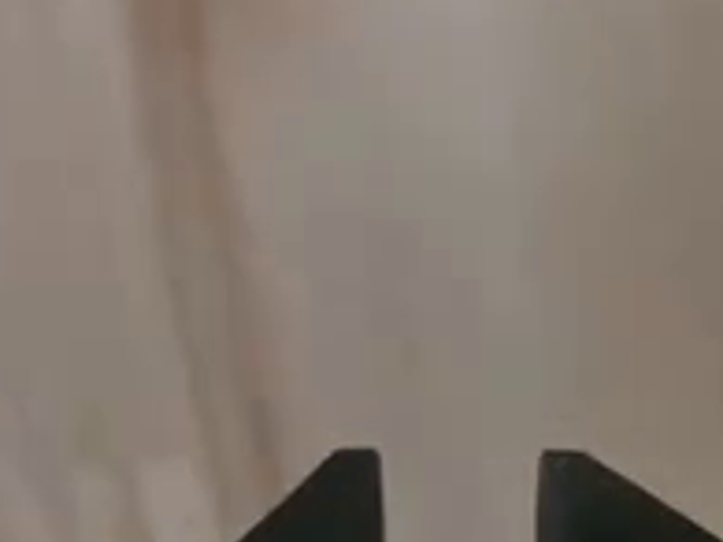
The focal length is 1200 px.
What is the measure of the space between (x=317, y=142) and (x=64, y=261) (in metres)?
0.036

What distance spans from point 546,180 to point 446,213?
0.012 metres

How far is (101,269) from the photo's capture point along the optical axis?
0.491 feet

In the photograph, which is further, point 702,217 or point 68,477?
point 68,477

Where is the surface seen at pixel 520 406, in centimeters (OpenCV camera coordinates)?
(1.9, 1.6, 13.9)

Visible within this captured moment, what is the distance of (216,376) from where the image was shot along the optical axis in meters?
0.148

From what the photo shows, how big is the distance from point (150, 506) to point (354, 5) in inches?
2.66

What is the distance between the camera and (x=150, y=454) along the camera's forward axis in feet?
0.499

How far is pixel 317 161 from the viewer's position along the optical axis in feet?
0.461

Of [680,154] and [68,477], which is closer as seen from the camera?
[680,154]

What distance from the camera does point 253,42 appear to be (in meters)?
0.140

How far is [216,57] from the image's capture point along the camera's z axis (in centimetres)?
14.2

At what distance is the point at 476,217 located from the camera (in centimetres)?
13.7

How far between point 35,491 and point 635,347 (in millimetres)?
80

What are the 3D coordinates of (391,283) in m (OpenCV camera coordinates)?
(0.004, 0.002, 0.140)

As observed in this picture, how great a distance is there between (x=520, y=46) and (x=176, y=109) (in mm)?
42

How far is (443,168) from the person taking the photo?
0.137 metres

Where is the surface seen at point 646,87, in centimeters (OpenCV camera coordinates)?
(3.1, -2.0, 13.0)

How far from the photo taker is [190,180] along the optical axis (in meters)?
0.145

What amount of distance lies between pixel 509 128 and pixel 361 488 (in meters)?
0.054
